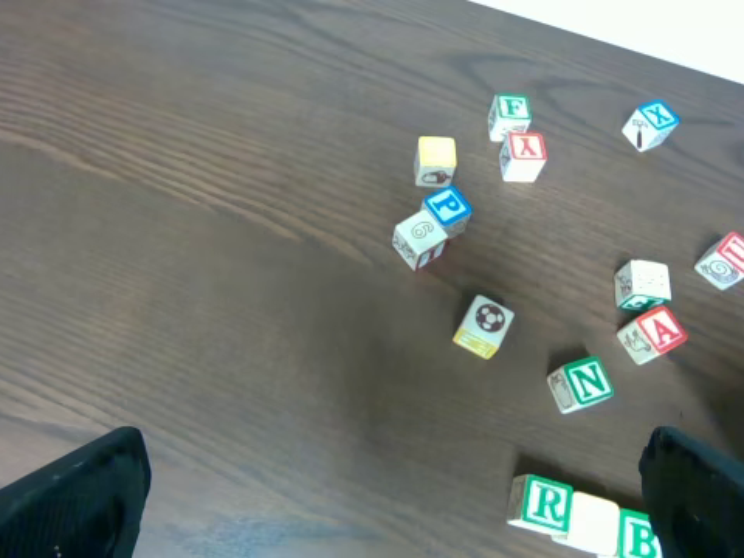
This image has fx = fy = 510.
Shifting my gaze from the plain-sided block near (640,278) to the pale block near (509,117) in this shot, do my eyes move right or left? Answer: left
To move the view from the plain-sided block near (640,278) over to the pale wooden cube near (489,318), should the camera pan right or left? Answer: left
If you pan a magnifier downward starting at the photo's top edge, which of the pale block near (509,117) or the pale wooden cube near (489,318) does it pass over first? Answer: the pale block
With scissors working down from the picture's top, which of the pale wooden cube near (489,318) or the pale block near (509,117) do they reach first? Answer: the pale block
